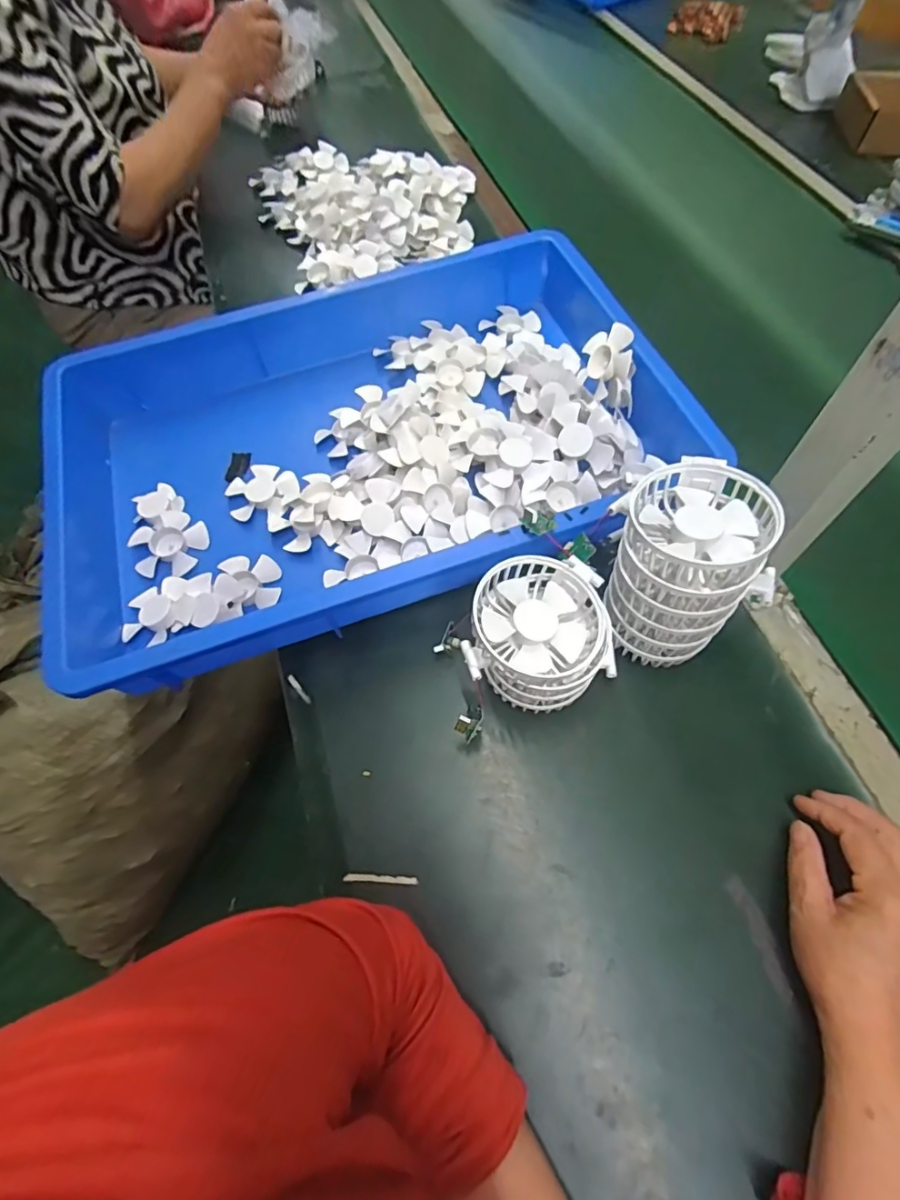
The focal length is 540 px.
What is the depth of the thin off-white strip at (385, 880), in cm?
39.3
